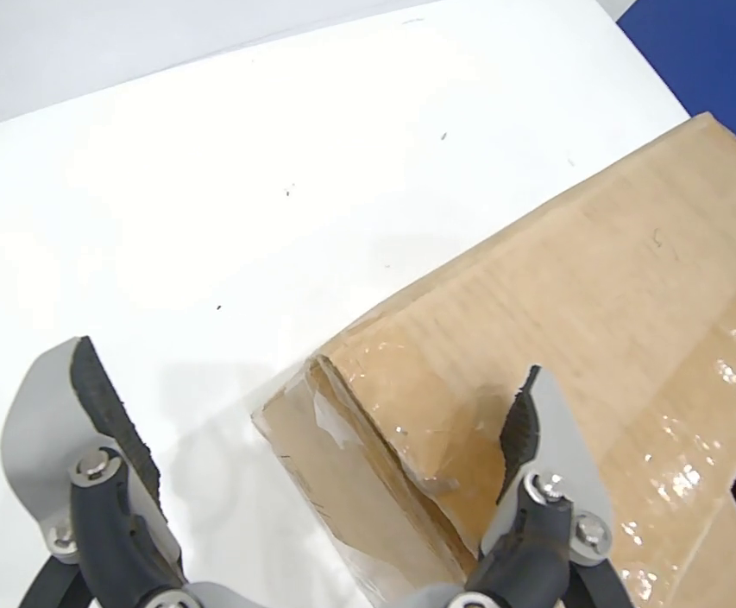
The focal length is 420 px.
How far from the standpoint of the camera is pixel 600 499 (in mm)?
85

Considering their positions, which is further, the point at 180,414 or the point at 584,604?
the point at 180,414

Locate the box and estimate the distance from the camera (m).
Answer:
[648, 338], 0.163 m

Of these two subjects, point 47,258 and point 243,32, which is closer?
point 47,258

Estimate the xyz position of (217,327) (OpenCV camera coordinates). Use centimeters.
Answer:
(-10.1, 1.6, 27.0)

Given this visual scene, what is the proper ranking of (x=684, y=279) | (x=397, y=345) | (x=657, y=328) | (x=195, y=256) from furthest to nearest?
(x=195, y=256)
(x=684, y=279)
(x=657, y=328)
(x=397, y=345)

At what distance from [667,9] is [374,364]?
42.14 inches

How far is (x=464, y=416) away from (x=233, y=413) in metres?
0.175

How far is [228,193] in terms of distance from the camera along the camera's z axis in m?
0.311

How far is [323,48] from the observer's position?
1.327ft

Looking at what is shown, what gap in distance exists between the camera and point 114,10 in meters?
1.136

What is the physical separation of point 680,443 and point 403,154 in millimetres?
318

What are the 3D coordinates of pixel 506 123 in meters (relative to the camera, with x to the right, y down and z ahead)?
(0.143, -0.186, 0.464)

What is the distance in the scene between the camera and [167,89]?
0.324 m

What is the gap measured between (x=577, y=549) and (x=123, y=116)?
1.205ft

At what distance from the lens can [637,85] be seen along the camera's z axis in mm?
606

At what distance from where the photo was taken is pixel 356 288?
0.323 metres

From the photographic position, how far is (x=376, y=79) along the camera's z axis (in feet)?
1.363
